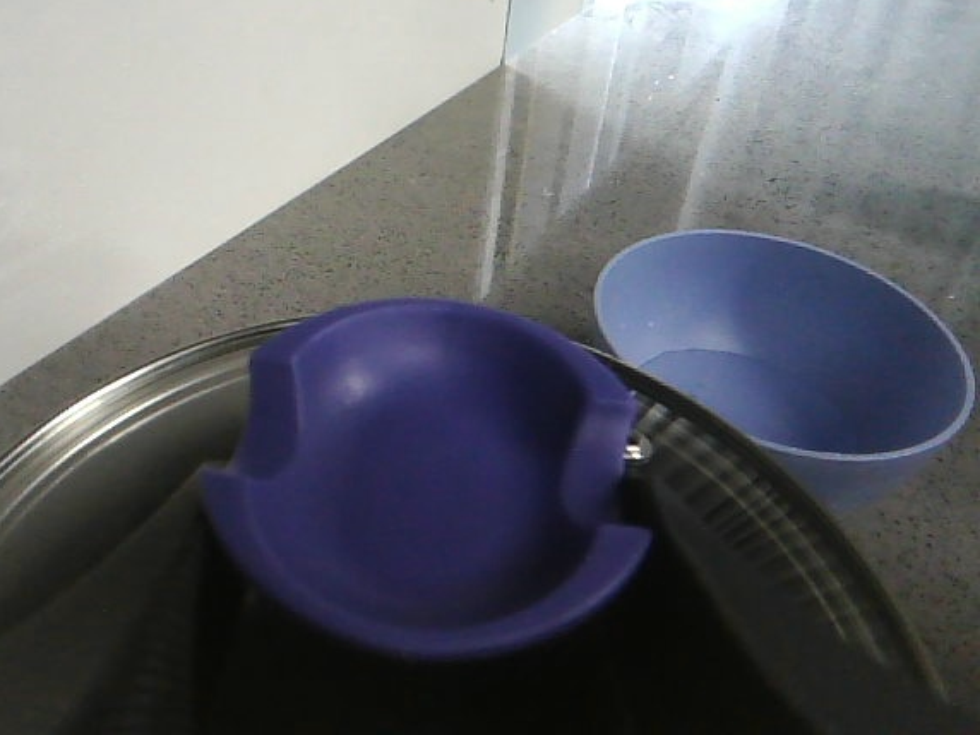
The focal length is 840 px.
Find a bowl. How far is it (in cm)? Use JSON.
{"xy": [792, 340], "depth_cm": 41.6}
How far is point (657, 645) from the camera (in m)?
0.11
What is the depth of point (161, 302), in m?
0.44
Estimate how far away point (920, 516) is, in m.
0.36
